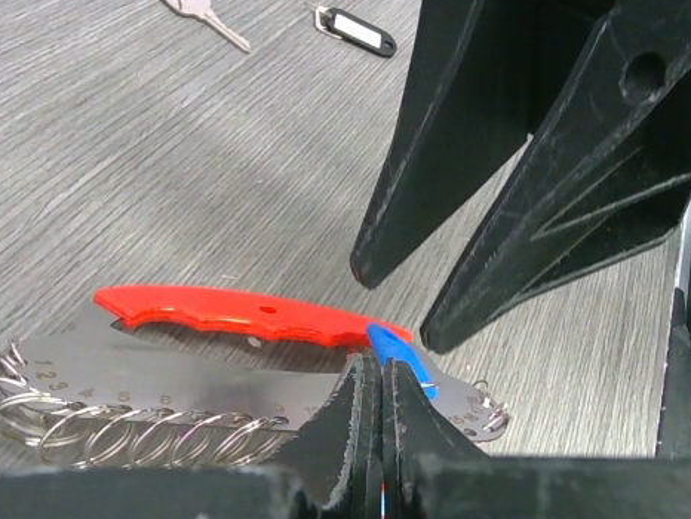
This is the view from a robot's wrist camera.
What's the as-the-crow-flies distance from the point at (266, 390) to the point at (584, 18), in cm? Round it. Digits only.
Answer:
14
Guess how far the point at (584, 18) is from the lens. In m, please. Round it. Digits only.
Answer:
0.15
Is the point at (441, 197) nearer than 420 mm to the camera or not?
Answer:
Yes.
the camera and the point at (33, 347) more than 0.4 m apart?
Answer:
No.
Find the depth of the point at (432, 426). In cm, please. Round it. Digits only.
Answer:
10
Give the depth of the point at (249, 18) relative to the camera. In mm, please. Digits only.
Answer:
335
